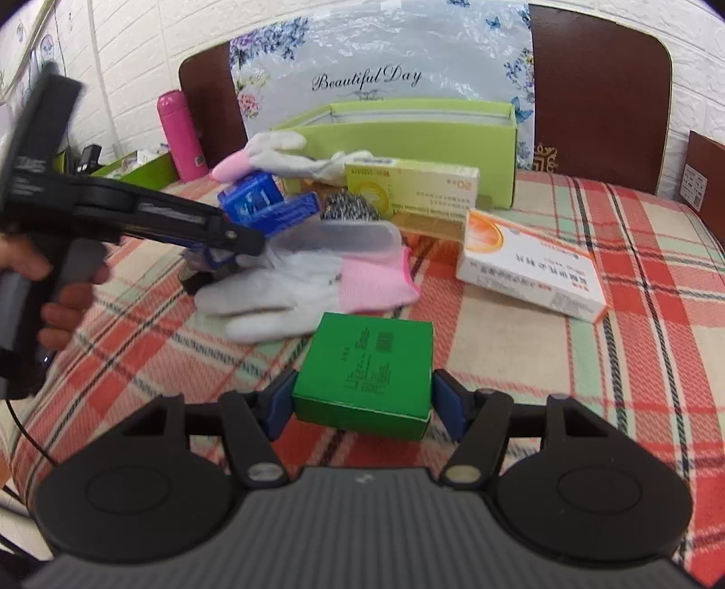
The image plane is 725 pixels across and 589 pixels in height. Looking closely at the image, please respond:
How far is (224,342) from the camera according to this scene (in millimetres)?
225

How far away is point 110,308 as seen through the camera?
10.93 inches

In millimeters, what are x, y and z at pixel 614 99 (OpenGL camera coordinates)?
(329, 254, -293)

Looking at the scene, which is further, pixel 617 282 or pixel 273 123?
pixel 273 123

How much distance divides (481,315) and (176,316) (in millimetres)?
242

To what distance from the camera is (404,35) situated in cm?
35.4

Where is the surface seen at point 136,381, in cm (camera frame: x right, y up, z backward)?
(-16.6, -6.5, -20.0)

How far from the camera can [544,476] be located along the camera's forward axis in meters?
0.05

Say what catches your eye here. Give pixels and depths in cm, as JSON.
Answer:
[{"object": "small green cardboard box", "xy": [369, 367], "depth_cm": 12.6}, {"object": "pink cuff", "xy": [372, 285], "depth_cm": 24.6}, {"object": "translucent oblong plastic case", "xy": [335, 238], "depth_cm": 27.0}, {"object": "woven plaid tablecloth", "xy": [612, 363], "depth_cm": 16.9}]

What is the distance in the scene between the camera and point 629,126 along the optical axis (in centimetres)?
30.3

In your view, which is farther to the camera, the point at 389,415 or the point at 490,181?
the point at 490,181

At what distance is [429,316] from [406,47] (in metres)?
0.38

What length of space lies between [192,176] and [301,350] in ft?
1.79

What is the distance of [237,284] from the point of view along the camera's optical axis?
26.3 cm

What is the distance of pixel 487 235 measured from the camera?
8.58 inches

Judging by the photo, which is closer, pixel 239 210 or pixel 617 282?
pixel 617 282

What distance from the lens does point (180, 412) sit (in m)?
0.07

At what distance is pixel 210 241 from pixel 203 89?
557mm
